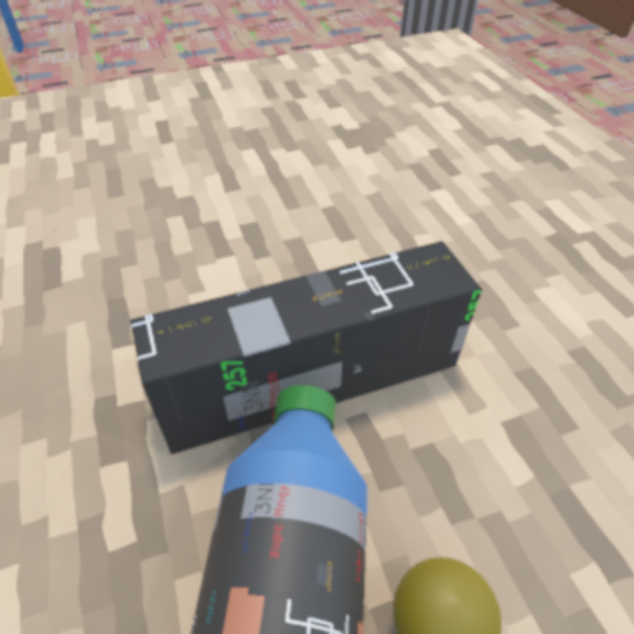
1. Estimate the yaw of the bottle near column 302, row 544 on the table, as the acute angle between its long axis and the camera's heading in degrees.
5
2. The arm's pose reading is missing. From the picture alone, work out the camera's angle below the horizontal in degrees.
48
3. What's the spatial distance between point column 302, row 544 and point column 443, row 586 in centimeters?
6
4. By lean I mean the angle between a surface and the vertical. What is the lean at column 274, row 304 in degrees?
90
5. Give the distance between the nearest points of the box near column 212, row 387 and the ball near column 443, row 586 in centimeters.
10
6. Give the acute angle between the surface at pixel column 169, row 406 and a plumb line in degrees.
0
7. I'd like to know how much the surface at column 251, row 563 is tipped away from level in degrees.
18
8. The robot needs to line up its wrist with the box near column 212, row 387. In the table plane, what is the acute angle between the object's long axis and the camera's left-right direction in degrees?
20
